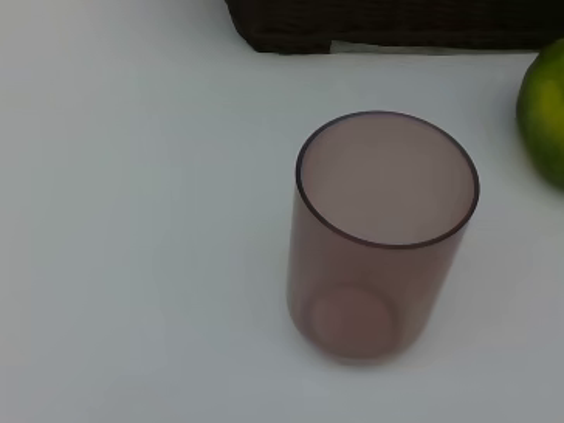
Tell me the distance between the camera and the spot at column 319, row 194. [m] 0.36
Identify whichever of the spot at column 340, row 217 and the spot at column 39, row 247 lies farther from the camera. spot at column 39, row 247
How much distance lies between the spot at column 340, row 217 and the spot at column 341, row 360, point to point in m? 0.07
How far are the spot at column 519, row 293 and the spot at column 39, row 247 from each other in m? 0.22
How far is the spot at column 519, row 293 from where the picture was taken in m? 0.44
